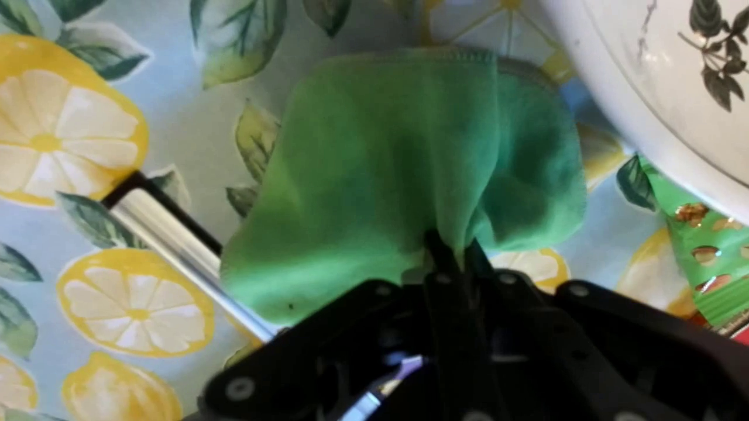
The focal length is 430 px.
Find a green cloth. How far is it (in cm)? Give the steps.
Position in the image: (374, 175)
Opposite edges: (252, 209), (570, 112)
Apparent size = sqrt((570 - 252)^2 + (209 - 112)^2) = 332 px
Physical size: about 13.4 cm
Distance from the camera = focal length * physical size / apparent size = 430 * 13.4 / 332 = 17.4 cm
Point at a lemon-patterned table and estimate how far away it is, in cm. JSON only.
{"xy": [193, 117], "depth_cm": 17.4}
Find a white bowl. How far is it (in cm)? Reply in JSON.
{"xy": [656, 70], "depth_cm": 13.0}
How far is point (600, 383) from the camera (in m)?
0.078
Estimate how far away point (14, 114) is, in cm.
17.0
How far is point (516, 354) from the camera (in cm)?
10.5
